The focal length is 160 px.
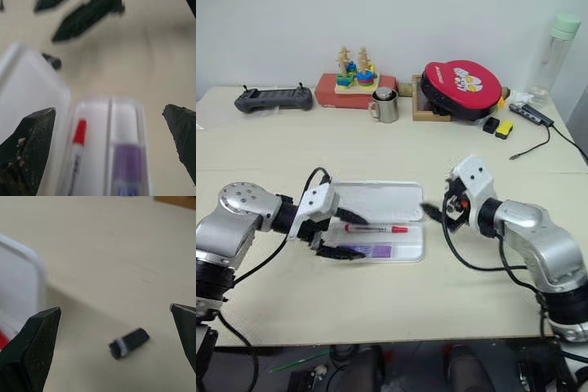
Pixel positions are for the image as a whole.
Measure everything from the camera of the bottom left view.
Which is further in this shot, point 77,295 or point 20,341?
point 77,295

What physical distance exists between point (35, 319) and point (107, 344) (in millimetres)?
106

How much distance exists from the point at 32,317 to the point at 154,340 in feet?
0.423

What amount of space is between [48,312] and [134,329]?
0.113m

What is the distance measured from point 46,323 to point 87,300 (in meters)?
0.123

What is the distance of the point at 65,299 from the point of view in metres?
0.200

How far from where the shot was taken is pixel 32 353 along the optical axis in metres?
0.062

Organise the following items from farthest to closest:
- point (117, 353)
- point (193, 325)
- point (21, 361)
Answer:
point (117, 353), point (193, 325), point (21, 361)

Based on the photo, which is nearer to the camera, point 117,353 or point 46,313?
point 46,313

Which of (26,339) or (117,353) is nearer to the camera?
(26,339)

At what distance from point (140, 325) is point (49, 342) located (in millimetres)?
121

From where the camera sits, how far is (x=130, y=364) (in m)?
0.151

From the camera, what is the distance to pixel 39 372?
68mm

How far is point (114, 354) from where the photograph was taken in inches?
6.03

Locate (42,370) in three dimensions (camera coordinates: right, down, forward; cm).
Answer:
(-2.4, 3.4, 7.1)

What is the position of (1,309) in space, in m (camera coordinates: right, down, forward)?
(-0.110, 0.017, 0.183)

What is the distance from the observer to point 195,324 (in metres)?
0.075

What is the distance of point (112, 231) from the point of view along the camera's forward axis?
0.303 metres

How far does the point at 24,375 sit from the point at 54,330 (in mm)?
34

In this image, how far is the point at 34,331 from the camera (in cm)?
6.8

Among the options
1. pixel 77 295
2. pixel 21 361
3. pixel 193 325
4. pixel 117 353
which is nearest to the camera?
pixel 21 361

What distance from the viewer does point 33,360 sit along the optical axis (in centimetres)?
6.3

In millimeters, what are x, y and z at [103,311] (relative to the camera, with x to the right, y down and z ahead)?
(7, 21, 191)
